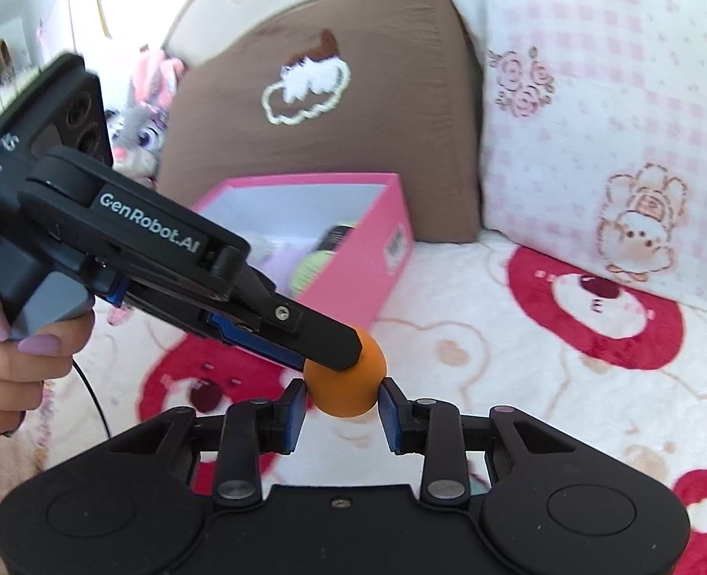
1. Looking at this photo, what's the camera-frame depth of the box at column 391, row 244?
37.5 centimeters.
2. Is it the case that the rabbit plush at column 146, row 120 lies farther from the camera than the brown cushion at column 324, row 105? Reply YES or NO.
YES.
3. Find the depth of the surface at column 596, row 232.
31.2 centimeters.
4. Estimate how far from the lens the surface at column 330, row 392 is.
13.4 centimeters.
